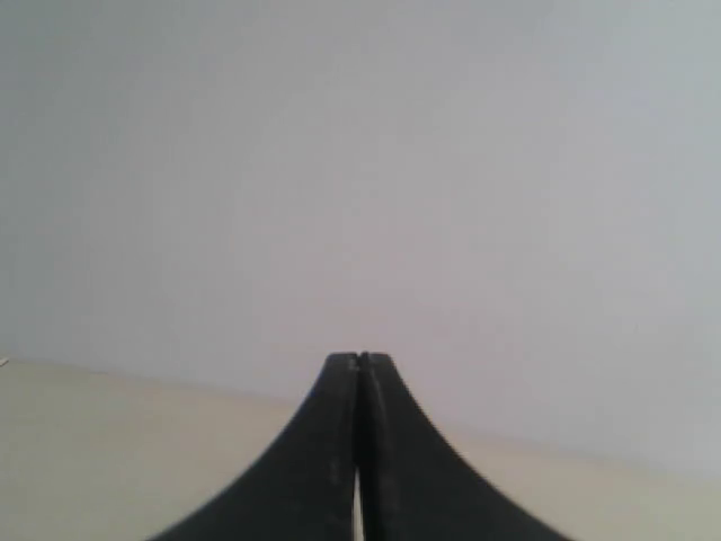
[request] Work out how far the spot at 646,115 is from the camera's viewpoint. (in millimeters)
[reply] roughly 610 millimeters
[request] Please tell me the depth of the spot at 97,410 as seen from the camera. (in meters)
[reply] roughly 0.627 meters
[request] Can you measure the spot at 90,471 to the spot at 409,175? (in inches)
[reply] roughly 17.2 inches
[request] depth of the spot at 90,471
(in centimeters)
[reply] roughly 52.1 centimeters
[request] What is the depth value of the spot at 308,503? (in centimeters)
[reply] roughly 6.6 centimeters
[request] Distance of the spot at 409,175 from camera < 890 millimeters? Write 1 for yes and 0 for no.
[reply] 1
